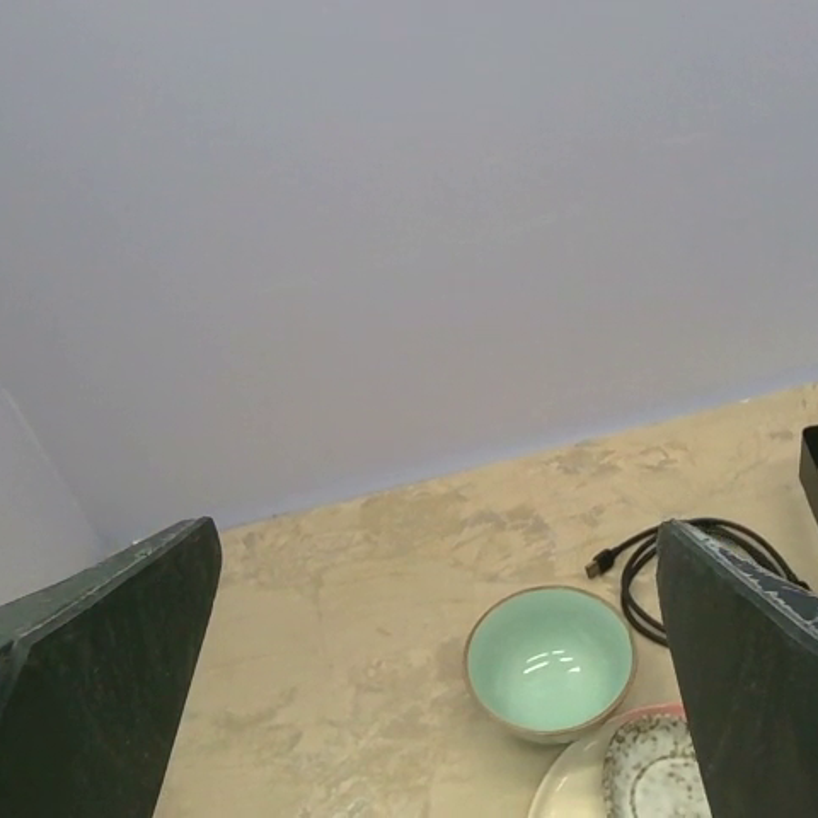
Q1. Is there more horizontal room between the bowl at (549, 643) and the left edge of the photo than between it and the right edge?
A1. Yes.

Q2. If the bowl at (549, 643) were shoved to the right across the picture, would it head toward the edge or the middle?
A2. The edge.

